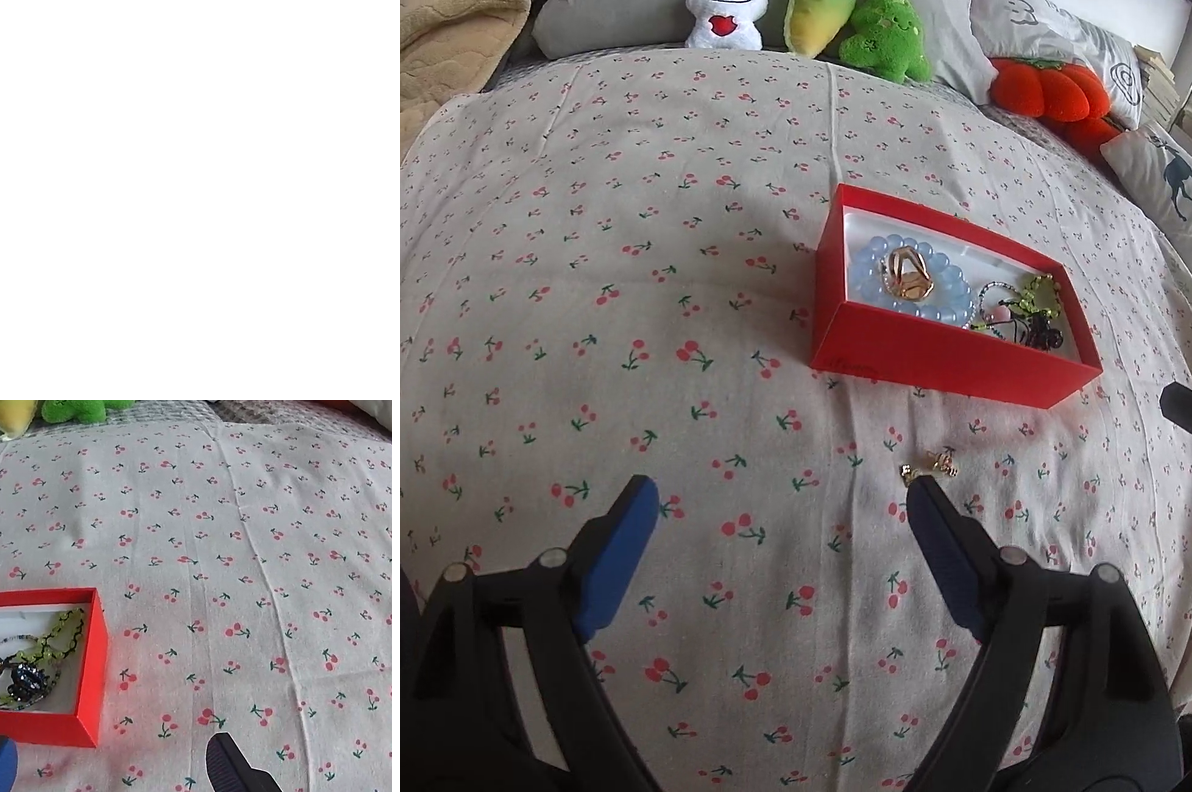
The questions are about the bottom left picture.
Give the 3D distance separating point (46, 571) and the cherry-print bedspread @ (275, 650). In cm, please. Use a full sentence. The actual distance between point (46, 571) and the cherry-print bedspread @ (275, 650) is close to 20 cm.
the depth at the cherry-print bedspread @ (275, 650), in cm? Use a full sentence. In camera coordinates, the cherry-print bedspread @ (275, 650) has a depth of 25 cm.
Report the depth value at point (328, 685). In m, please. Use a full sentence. Relative to the camera, point (328, 685) sits at a depth of 0.23 m.
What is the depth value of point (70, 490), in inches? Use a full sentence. The distance between the lens and point (70, 490) is 14 in.
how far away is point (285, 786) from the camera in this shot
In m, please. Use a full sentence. Point (285, 786) appears at a camera distance of 0.18 m.
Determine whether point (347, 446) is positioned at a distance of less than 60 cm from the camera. Yes
